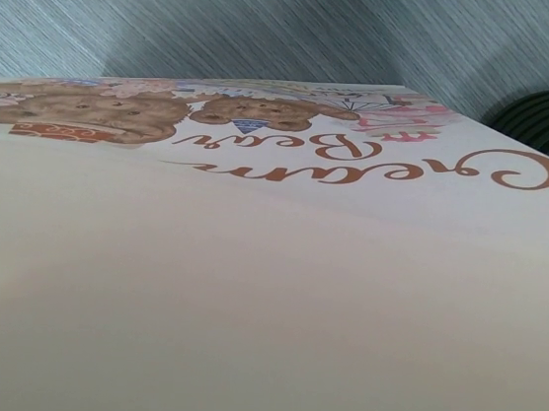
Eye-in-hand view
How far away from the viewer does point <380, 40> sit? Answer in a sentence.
The camera's distance to point <380, 40> comes out to 244 millimeters.
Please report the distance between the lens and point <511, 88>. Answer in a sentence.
From the lens, point <511, 88> is about 244 millimeters away.
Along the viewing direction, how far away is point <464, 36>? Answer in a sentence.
From where the picture was taken, point <464, 36> is about 238 millimeters away.
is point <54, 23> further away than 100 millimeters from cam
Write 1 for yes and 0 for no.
1
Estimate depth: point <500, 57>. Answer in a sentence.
The range from the camera to point <500, 57> is 239 millimeters.
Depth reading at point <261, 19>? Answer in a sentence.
The depth of point <261, 19> is 248 millimeters.
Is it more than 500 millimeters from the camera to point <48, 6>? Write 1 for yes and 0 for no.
0
